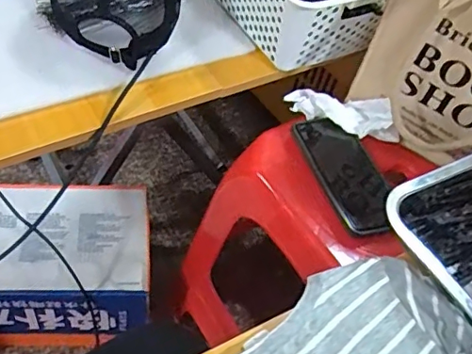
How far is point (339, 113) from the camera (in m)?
0.645
